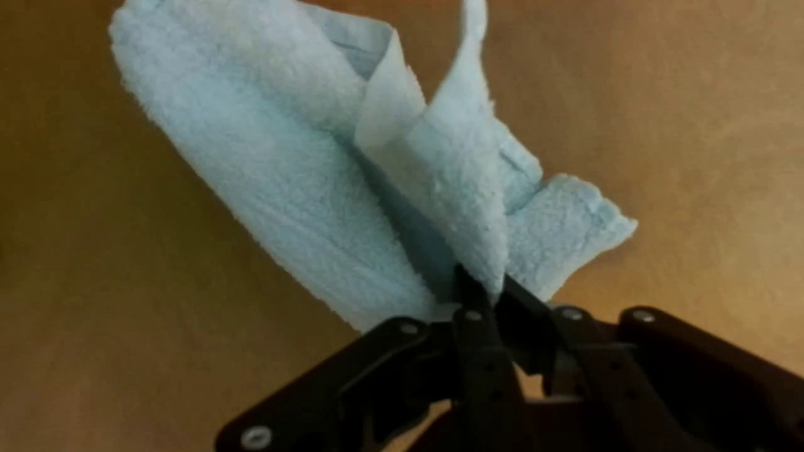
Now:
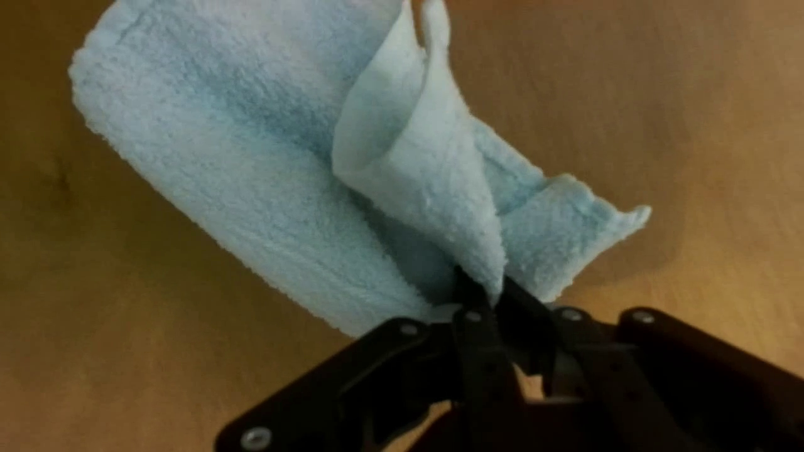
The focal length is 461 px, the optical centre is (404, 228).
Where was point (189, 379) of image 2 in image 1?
[116, 429]
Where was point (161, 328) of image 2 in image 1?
[88, 377]
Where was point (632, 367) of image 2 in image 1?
on the gripper
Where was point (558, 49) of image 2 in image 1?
hidden
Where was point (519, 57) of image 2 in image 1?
hidden
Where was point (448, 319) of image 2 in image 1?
on the gripper
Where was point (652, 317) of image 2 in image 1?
on the gripper
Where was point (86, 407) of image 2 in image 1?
out of view
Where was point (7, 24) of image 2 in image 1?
out of view
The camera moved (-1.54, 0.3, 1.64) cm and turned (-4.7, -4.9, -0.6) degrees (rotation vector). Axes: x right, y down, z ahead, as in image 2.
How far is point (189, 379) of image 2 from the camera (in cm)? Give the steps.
Same point in image 1: (116, 429)
Lens distortion: small
With the camera's turn undone = (116, 429) rotated by (4.7, 4.9, 0.6) degrees = (174, 375)
Disparity in x = 174 - 189 = -15 px
Pixels from centre = 174 - 404 = -230 px
Depth = (focal length * move right - pixels from centre * move ahead) / disparity = (461 * (-1.54) - (-230) * 1.64) / (-15) = (-709.94 - (-377.2)) / (-15) = -332.74 / (-15) = 22.2 cm
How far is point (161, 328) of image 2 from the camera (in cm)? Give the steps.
Same point in image 1: (88, 377)
Lens distortion: small
With the camera's turn undone = (88, 377) rotated by (4.7, 4.9, 0.6) degrees = (148, 327)
Disparity in x = 148 - 161 = -13 px
Pixels from centre = 148 - 404 = -256 px
Depth = (focal length * move right - pixels from centre * move ahead) / disparity = (461 * (-1.54) - (-256) * 1.64) / (-13) = (-709.94 - (-419.84)) / (-13) = -290.1 / (-13) = 22.3 cm
